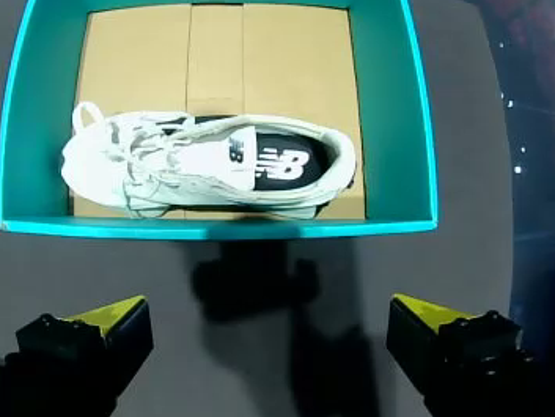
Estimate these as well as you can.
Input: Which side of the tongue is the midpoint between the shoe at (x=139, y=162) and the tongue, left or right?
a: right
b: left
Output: b: left
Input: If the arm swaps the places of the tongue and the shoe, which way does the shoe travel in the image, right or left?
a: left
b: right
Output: b: right
